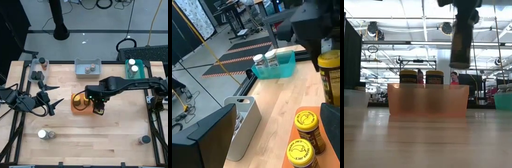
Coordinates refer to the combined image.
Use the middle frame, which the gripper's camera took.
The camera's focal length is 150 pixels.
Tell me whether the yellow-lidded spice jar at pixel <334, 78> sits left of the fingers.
Nope
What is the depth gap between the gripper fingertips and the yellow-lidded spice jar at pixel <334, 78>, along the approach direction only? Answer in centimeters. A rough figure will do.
16cm
